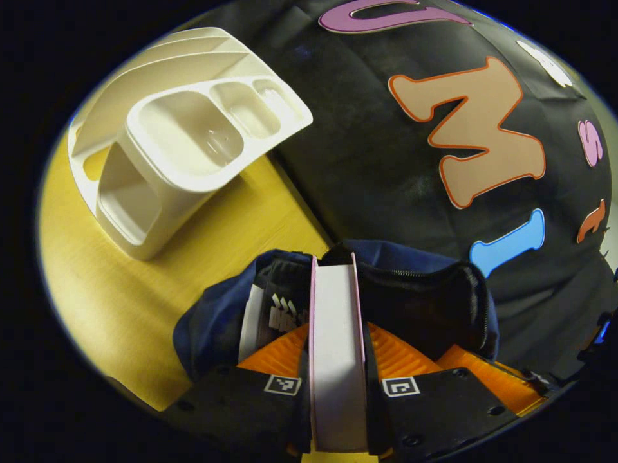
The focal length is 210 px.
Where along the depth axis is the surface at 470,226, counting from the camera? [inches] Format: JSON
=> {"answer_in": 15.4}
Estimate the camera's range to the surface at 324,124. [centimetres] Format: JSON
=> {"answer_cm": 37.1}
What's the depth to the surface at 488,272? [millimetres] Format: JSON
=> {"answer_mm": 426}
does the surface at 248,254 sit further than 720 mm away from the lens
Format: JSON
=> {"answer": false}
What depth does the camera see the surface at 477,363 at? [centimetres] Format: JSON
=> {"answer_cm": 5.5}
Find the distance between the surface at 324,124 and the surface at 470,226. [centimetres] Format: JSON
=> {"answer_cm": 43.6}
